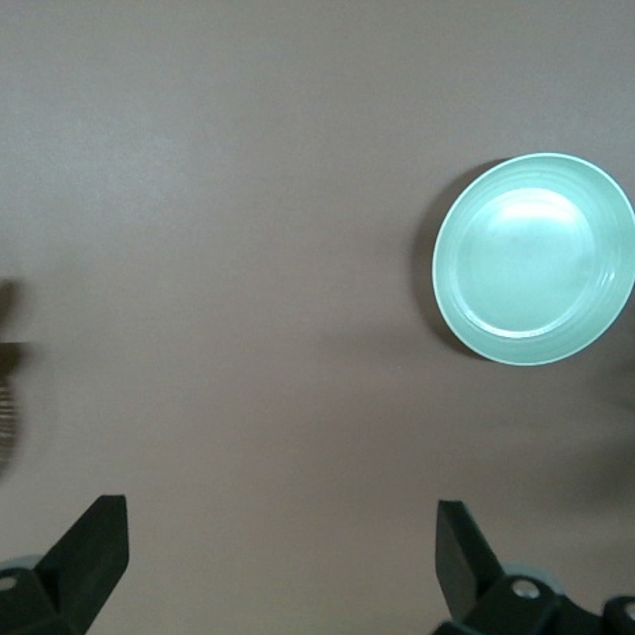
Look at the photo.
Tell me whether the jaws would still fall short of the pale mint-green plate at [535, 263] once pushed 20 cm along their axis. Write 1 for yes and 0 for no. 1
pointing at the pale mint-green plate: required horizontal and vertical move
(Unit: cm) 22.4 right, 9.7 up
